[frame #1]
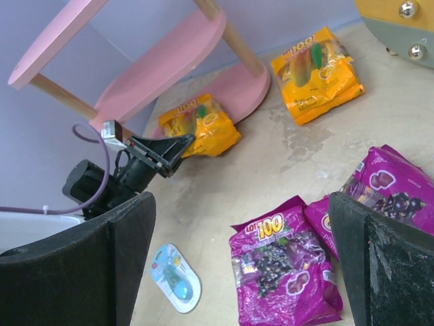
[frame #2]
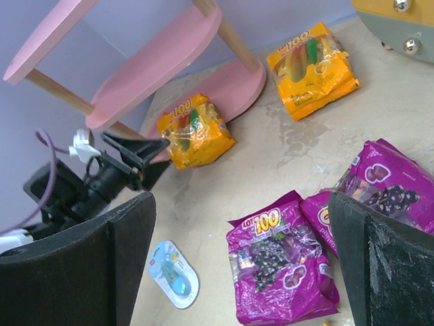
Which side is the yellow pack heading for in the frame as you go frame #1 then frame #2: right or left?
Left.
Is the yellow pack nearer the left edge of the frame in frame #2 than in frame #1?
Yes.
